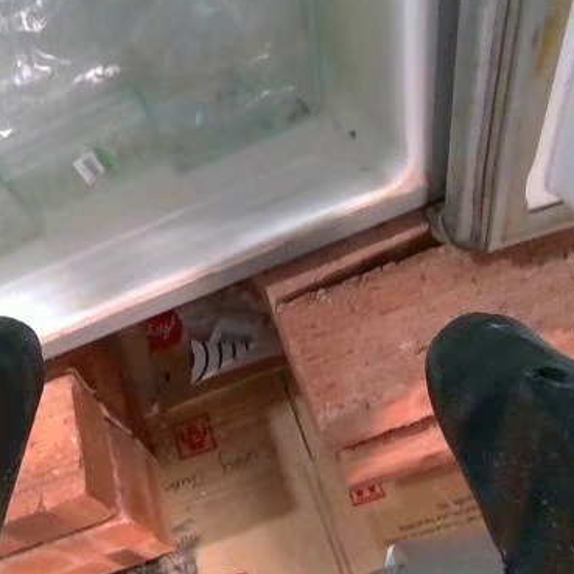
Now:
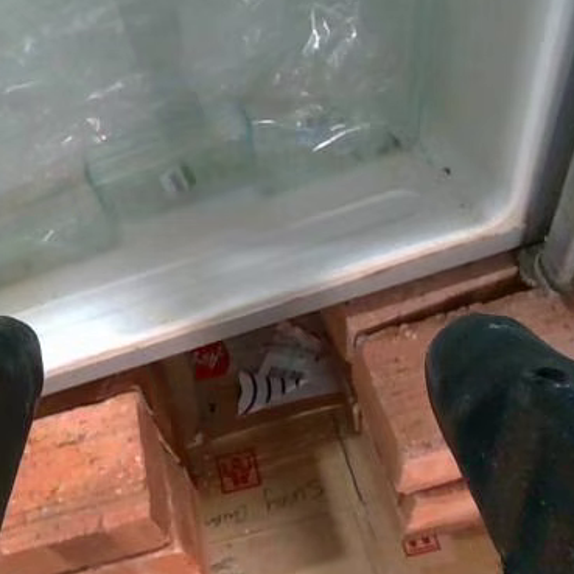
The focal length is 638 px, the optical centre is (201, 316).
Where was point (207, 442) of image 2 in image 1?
[164, 411]
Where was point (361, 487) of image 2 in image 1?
[310, 443]
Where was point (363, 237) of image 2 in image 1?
[273, 207]
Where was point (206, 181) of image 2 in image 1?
[122, 163]
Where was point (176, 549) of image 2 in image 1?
[124, 520]
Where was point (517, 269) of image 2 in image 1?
[428, 226]
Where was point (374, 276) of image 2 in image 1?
[285, 245]
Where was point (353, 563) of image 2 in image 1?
[304, 516]
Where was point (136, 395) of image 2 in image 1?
[71, 378]
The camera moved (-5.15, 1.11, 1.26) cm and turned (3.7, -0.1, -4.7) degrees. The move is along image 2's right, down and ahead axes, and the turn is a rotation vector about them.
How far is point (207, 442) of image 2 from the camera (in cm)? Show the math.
In image 1: (164, 411)
Lens distortion: small
With the camera's turn undone = (164, 411) rotated by (-3.7, 0.1, 4.7) degrees = (155, 450)
Parallax in x = 155 − 207 = -52 px
Pixels from centre = 155 − 201 = -46 px
Depth = (focal length × move right − pixels from centre × move ahead) ÷ parallax = (638 × (-5.15) − (-46) × 1.26) ÷ (-52) = (-3285.7 − (-57.96)) ÷ (-52) = -3227.74 ÷ (-52) = 62.1 cm
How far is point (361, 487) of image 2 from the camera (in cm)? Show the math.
In image 1: (310, 443)
Lens distortion: small
With the camera's turn undone = (310, 443) rotated by (-3.7, 0.1, 4.7) degrees = (300, 495)
Parallax in x = 300 − 361 = -61 px
Pixels from centre = 300 − 201 = 99 px
Depth = (focal length × move right − pixels from centre × move ahead) ÷ parallax = (638 × (-5.15) − 99 × 1.26) ÷ (-61) = (-3285.7 − 124.74) ÷ (-61) = -3410.44 ÷ (-61) = 55.9 cm
